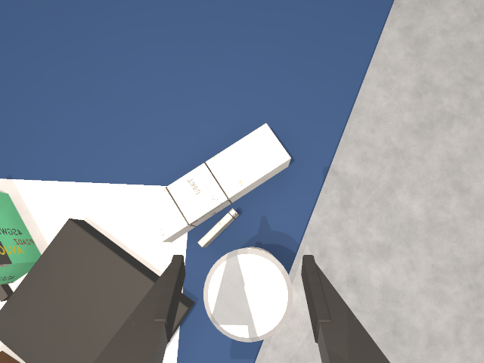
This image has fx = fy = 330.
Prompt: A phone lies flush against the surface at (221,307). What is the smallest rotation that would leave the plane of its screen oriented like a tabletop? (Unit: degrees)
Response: 0 degrees

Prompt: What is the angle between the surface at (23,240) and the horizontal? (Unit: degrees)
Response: 90 degrees

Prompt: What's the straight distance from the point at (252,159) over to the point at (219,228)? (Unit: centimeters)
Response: 7.9 cm

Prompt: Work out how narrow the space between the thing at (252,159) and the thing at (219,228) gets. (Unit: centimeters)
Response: 0.9 cm

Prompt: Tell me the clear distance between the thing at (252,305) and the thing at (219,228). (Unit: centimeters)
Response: 2.6 cm

